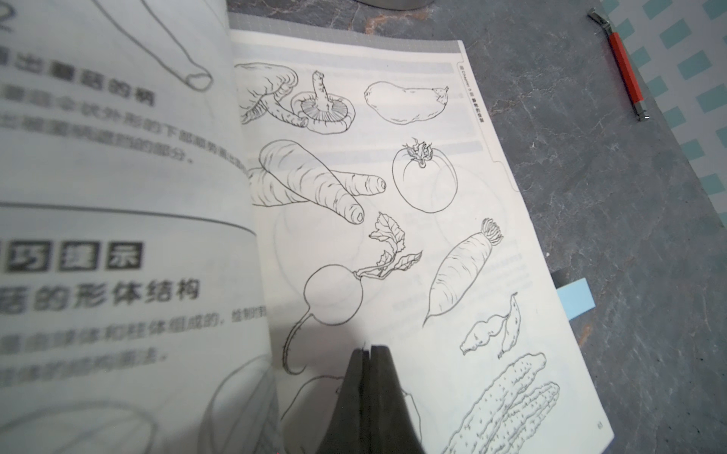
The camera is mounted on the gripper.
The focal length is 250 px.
Q: What's the depth of the blue sticky note @ x=575, y=295 in this frame?
A: Its depth is about 175 millimeters.
Q: how far away is pixel x=295, y=75 from the camera in this shot
A: Its depth is about 134 millimeters.
Q: Answer this for the image: pixel x=310, y=96 closer to the camera than pixel x=594, y=131? True or false?
A: True.
Q: What's the range from the camera to pixel x=581, y=115?
A: Its depth is about 285 millimeters.
Q: Identify the one closer to the camera: pixel x=170, y=53 or pixel x=260, y=207.
A: Pretty sure it's pixel x=170, y=53.
Q: So how far away from us is pixel x=400, y=353 in this picture?
A: Approximately 112 millimeters.
Q: Estimate the distance that separates pixel x=594, y=131 and the blue sticky note @ x=575, y=295.
A: Around 214 millimeters.
Q: How far apart, point to point, are pixel x=310, y=96 and pixel x=170, y=53?
A: Estimated: 68 millimeters.
